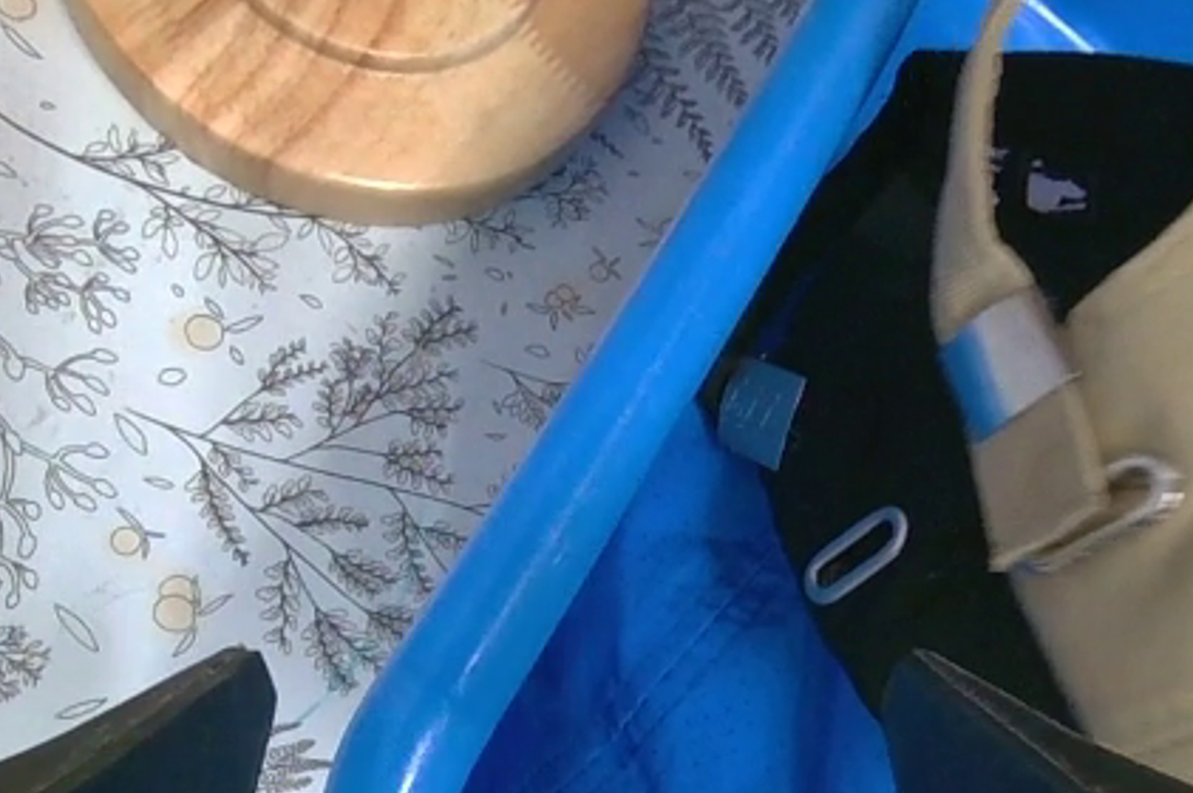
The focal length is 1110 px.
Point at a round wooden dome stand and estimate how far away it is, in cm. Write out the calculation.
Location: (372, 32)
Edges: (86, 35), (639, 35)
Size in the image = 639 − 86 = 553 px
True size ≈ 13.9 cm
Depth = focal length × true size ÷ size in the image = 1110 × 13.9 ÷ 553 = 27.9 cm
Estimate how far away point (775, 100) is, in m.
0.19
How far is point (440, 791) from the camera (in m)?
0.15
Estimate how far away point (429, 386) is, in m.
0.29
